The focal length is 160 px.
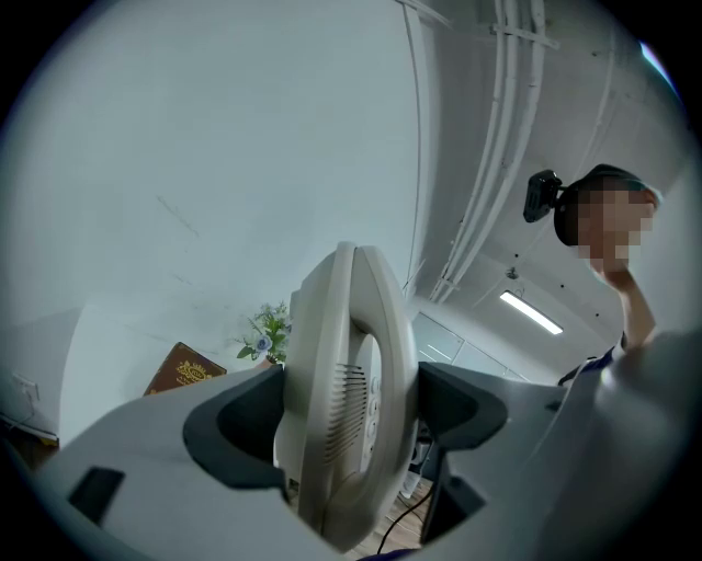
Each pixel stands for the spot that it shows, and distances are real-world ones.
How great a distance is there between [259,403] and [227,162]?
43.8 cm

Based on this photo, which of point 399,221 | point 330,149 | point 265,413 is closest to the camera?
point 265,413

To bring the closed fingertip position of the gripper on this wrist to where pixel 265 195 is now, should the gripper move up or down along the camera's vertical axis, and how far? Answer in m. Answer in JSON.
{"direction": "up", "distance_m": 0.279}

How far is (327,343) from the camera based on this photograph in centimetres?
8.5

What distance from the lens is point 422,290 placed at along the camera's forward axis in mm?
3453

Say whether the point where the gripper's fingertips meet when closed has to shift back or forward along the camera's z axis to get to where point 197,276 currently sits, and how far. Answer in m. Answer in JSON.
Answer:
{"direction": "forward", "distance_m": 0.220}

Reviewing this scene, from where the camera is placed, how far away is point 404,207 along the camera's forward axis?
1036mm

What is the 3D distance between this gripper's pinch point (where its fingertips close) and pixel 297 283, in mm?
565

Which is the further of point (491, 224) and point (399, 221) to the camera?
point (491, 224)

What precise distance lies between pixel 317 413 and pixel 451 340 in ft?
11.95

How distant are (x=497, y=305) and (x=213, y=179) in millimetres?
4217

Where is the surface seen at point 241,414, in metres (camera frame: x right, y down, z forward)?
(-0.046, 0.057, 0.052)

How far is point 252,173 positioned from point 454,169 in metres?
2.25

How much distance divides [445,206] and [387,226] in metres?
1.64

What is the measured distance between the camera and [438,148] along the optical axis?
1.08 meters

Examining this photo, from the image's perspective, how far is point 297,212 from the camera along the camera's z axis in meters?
0.48

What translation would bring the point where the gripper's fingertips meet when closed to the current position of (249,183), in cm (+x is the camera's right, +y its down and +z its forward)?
(-24.7, -29.1, 21.8)

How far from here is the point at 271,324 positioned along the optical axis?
16.24 inches

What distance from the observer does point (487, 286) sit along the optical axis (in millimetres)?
2722

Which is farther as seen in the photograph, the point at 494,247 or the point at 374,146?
the point at 494,247

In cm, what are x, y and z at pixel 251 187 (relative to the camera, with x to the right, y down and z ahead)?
(-23.7, -23.0, 33.8)

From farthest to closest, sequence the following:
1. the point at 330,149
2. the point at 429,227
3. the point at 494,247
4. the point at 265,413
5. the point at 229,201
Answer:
1. the point at 494,247
2. the point at 429,227
3. the point at 330,149
4. the point at 229,201
5. the point at 265,413

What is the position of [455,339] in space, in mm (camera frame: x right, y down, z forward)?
(2111, 1134, 2876)

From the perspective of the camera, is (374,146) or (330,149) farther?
(374,146)

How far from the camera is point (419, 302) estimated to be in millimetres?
3381

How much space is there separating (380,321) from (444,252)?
304.0cm

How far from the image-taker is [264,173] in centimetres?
34.3
